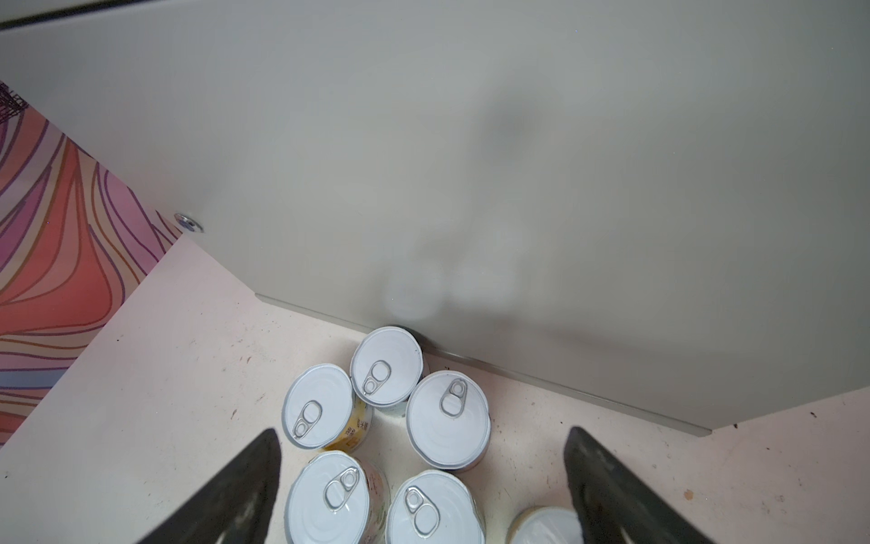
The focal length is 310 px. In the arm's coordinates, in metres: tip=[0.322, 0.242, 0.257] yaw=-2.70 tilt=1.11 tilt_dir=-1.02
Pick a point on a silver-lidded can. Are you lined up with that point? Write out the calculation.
Silver-lidded can: at (436, 514)
Where the gripper would land if lowered straight down: (463, 483)
Gap right in the image: about -0.022 m
Gap up in the image: about -0.018 m
Image right, in the arm's axes = (cos(yaw), sin(yaw)) = (cos(-2.70), sin(-2.70)) = (-0.904, -0.427)
Image up, in the arm's axes = (-sin(yaw), cos(yaw)) = (0.427, -0.904)
Move = gap right * image right + gap up * image up = -0.022 * (-0.904, -0.427) + (-0.018) * (0.427, -0.904) = (0.012, 0.026) m
Target = tip + move = (0.322, 0.242) + (0.012, 0.026) = (0.334, 0.268) m
Length of the move = sqrt(0.012^2 + 0.026^2) = 0.029 m
Lined up (within 0.02 m)? 0.029 >= 0.02, so no
